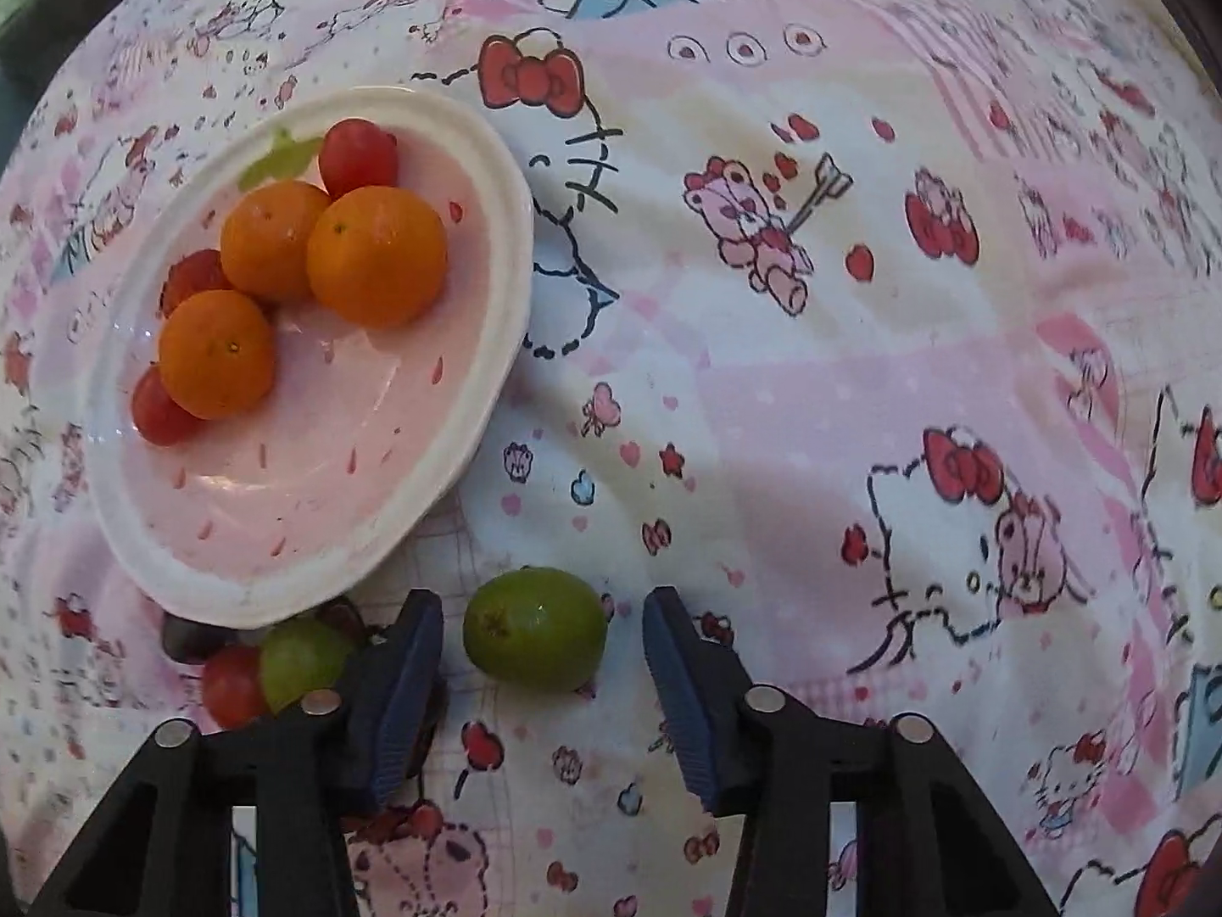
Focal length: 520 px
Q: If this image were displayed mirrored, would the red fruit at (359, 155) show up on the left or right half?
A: Right
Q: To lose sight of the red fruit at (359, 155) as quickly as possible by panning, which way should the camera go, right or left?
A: Right
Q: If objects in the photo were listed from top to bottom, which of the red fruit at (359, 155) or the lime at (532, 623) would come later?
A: The lime
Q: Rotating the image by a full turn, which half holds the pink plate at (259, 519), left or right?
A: Left
